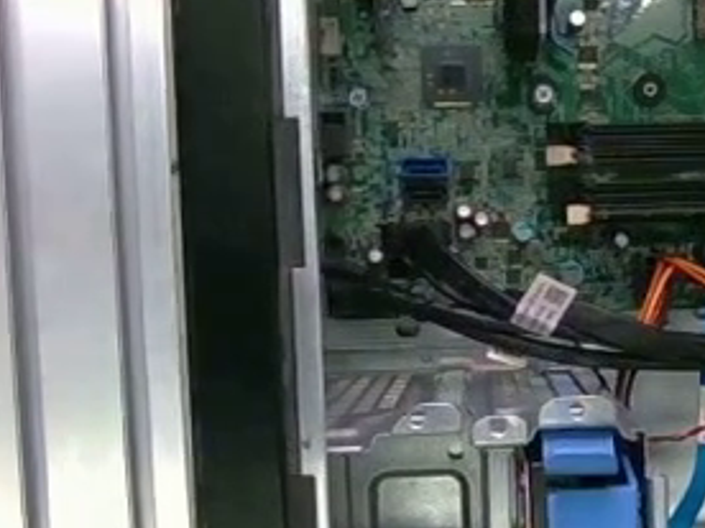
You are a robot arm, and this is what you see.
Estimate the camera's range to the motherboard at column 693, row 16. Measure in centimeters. 35.4 cm
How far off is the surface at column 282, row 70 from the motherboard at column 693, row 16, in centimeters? 19.7 cm
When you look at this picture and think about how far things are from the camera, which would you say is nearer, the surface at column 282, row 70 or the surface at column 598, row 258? the surface at column 282, row 70
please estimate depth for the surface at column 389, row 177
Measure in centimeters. 36.6 cm
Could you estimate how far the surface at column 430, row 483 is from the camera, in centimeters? 38.0 cm
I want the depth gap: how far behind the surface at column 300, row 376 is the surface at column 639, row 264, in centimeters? 13.4 cm
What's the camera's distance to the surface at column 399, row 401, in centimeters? 28.1 cm
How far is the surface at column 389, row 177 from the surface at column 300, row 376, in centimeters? 15.8 cm
